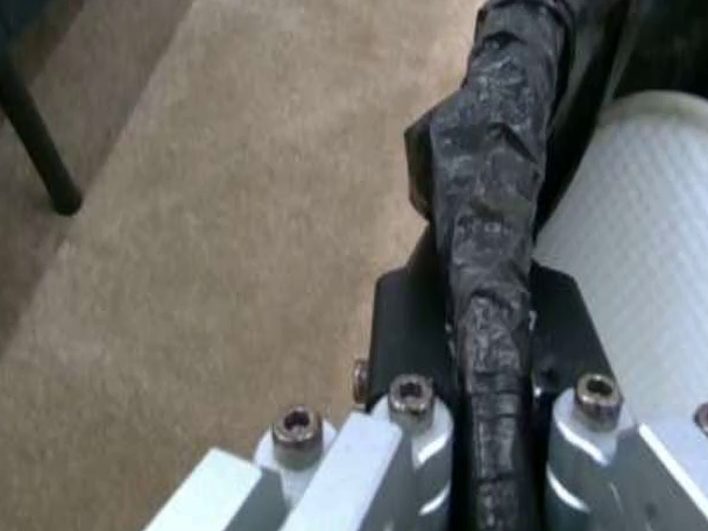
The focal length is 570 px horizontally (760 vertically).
Question: Tell me the distance from the viewpoint to pixel (x=131, y=398). A rough figure will do. Tell me briefly.
Answer: Pixel (x=131, y=398) sits about 56 centimetres away.

Question: Relative to the camera, is pixel (x=22, y=52) farther off than pixel (x=71, y=387)?
Answer: yes

Question: I need to know: is pixel (x=22, y=216) nearer the camera than pixel (x=438, y=83) is?
Answer: yes

Question: Tell me which of pixel (x=390, y=98) and pixel (x=539, y=119) is more distant from the lens. Tell me briefly.
Answer: Pixel (x=390, y=98) is further.

